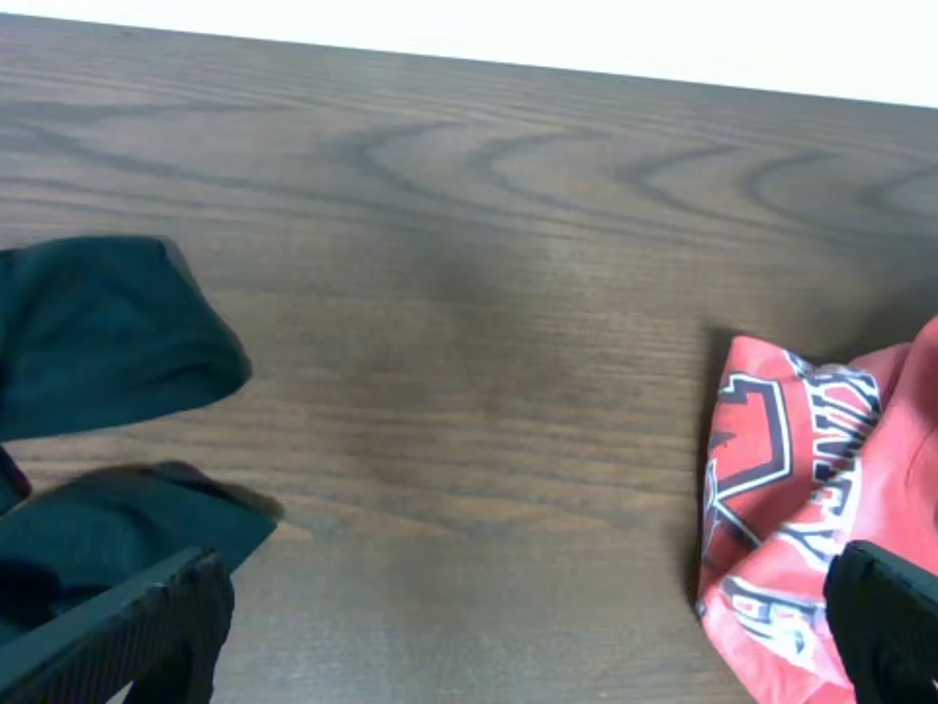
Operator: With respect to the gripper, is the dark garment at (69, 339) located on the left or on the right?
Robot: left
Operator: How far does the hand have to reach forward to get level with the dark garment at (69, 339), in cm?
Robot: 22.1
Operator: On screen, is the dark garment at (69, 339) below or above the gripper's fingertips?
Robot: above
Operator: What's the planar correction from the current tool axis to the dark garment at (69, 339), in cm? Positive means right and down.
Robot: [-23.8, 6.4]
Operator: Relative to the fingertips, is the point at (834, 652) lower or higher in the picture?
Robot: lower
